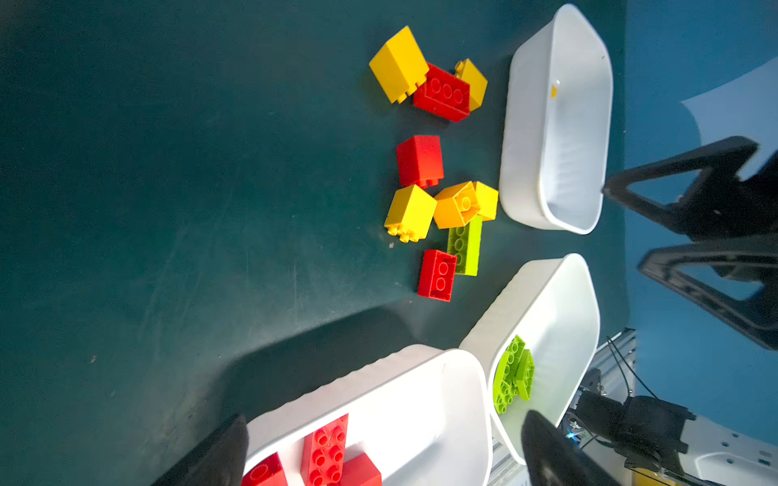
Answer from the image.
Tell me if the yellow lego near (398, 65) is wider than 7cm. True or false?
False.

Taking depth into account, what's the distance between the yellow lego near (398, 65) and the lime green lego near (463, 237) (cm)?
Approximately 16.9cm.

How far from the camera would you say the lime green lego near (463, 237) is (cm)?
About 30.5cm from the camera.

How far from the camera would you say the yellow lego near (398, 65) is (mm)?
I'd say 241mm.

